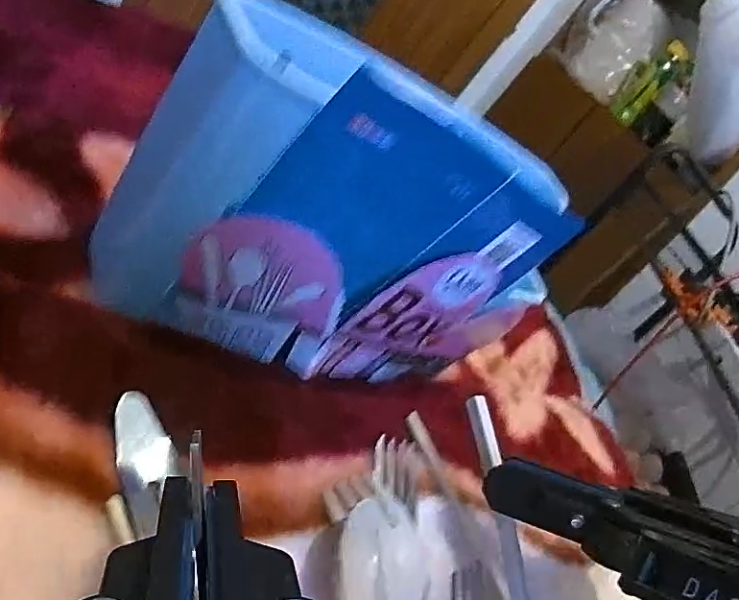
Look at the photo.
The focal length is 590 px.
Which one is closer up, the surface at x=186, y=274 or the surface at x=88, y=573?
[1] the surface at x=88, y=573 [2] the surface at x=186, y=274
1
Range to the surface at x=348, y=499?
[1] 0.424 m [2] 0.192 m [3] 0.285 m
2
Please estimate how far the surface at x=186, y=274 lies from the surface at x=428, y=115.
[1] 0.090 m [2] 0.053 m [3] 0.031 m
1
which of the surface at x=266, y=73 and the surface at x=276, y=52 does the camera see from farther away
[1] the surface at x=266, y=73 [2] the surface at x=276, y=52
2
